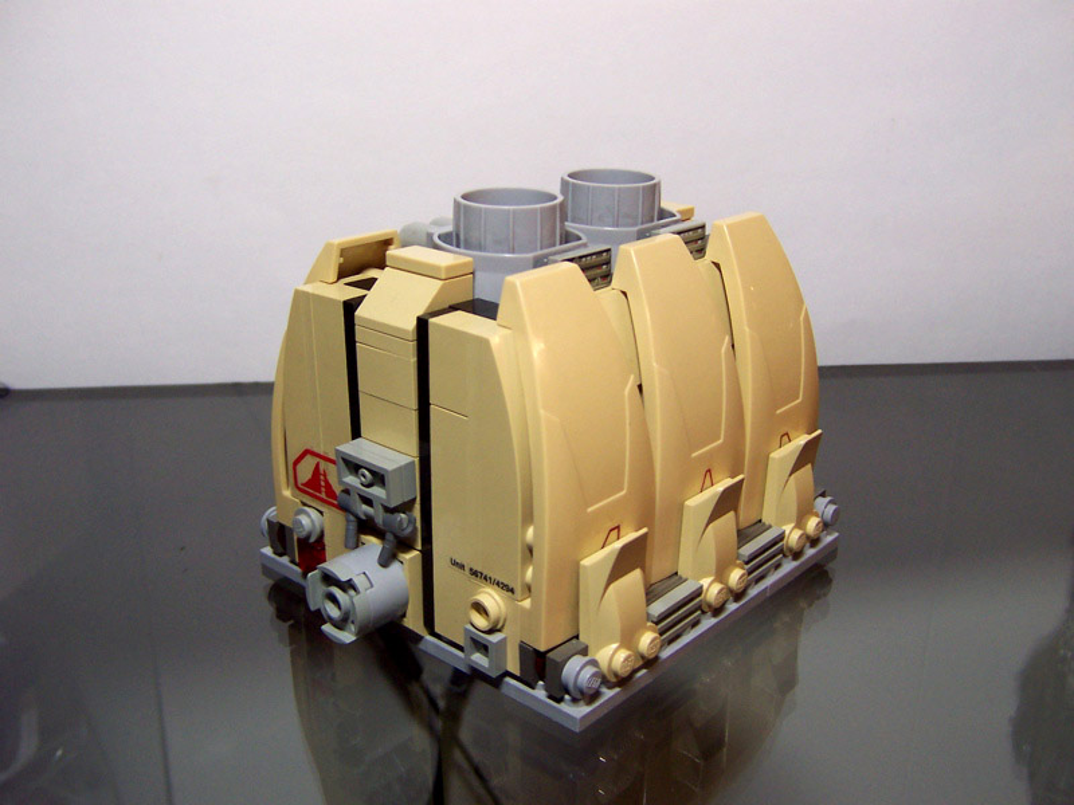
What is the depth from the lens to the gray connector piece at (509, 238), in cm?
22.5
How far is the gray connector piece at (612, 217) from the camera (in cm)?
24.7
